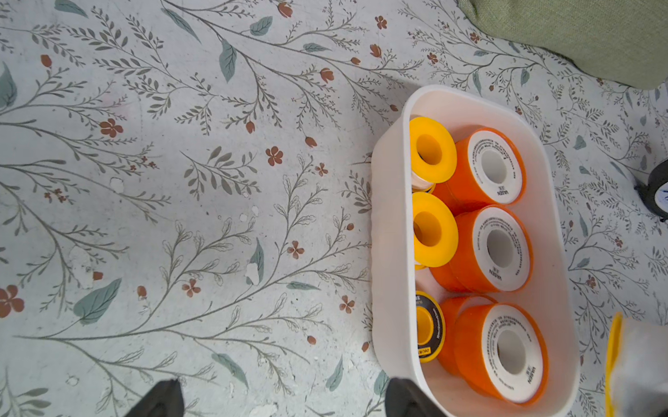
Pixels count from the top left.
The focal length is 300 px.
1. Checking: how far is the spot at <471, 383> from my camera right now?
It's about 246 mm away.
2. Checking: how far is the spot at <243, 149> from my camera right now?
It's about 246 mm away.
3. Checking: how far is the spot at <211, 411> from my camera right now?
It's about 185 mm away.
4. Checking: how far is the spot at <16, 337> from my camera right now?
It's about 149 mm away.
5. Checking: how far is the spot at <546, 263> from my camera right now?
It's about 292 mm away.
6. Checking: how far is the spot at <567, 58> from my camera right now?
It's about 506 mm away.
